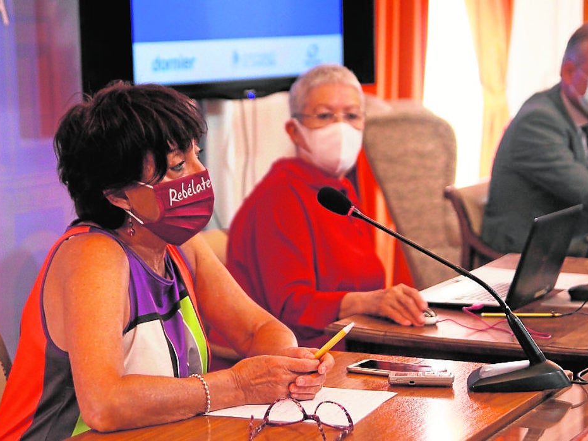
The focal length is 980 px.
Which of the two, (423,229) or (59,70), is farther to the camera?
(423,229)

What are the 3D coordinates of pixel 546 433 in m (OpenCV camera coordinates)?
(0.38, 0.32, 1.46)

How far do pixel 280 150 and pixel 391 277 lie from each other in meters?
1.18

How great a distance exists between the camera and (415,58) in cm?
492

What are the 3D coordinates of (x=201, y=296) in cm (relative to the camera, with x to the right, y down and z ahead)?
(-20, 16, 209)

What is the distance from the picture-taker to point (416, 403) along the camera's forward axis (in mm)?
1616

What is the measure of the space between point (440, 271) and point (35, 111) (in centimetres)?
181

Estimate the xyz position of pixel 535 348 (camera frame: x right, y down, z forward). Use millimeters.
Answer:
(418, 222, 1688)

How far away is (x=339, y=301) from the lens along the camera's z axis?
2.44 m

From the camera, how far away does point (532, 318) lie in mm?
2258

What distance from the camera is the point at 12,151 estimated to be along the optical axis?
2943 mm

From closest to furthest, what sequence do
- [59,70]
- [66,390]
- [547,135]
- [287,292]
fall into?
[66,390] → [287,292] → [59,70] → [547,135]

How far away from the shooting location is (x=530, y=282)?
7.54ft

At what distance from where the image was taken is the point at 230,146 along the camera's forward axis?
12.8ft

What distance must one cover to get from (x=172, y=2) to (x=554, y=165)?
5.16ft

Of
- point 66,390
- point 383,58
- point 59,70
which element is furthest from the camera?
point 383,58

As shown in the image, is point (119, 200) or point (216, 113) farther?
point (216, 113)

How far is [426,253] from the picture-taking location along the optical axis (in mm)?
1693

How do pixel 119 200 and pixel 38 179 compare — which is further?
pixel 38 179

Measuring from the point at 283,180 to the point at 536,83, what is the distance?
4.35 m

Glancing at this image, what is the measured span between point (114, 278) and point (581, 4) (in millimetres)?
5675

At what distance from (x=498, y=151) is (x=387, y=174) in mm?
470

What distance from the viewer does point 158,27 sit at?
11.1 feet
